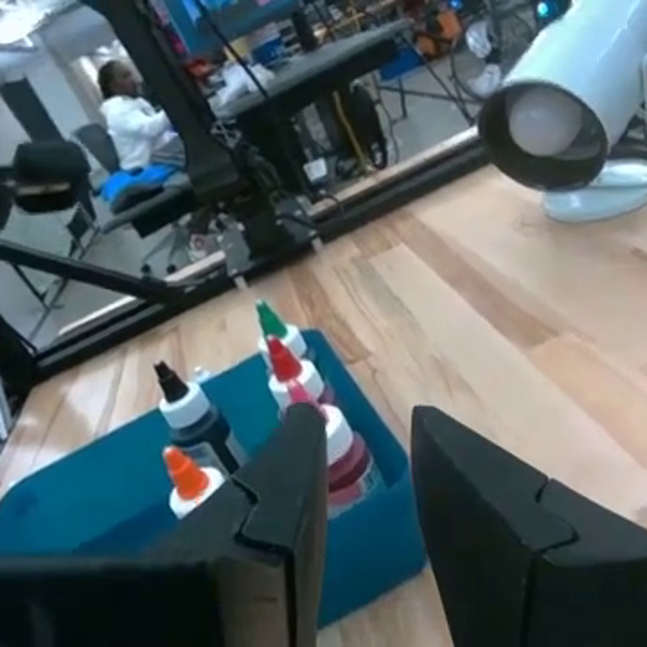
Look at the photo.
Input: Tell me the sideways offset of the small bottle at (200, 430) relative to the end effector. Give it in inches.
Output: That's 3.1 inches left.
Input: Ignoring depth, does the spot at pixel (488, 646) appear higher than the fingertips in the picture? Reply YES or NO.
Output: NO.
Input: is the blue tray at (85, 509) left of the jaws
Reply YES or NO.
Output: YES
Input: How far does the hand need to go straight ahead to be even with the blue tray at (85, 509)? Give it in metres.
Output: Approximately 0.259 metres.
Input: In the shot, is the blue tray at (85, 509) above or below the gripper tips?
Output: In the shot, the blue tray at (85, 509) is below the gripper tips.
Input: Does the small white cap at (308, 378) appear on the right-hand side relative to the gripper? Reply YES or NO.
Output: NO
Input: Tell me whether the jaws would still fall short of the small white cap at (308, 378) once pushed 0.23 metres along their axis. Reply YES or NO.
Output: NO
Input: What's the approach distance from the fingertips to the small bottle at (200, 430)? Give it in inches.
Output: About 8.1 inches.
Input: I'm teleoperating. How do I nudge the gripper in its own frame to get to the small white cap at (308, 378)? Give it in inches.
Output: Go 0.5 inches left, 2.9 inches down and 7.0 inches forward.
